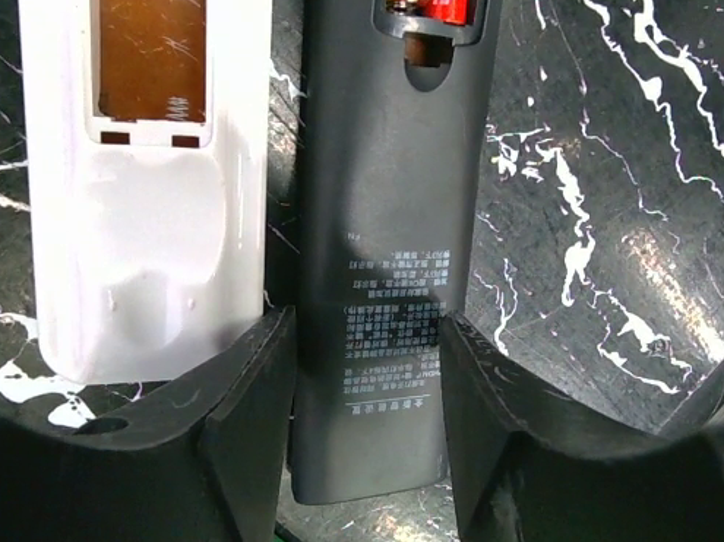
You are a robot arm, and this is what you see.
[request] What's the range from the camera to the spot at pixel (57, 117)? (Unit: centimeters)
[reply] ~11.2 centimeters.
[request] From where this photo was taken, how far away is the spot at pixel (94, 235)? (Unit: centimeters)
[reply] ~12.1 centimeters.
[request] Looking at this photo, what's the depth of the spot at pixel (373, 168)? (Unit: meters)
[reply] ~0.134 meters.
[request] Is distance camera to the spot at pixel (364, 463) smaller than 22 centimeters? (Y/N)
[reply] Y.
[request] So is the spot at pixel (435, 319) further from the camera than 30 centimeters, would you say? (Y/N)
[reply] N.
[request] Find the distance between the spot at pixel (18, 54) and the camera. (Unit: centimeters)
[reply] ~12.2 centimeters.
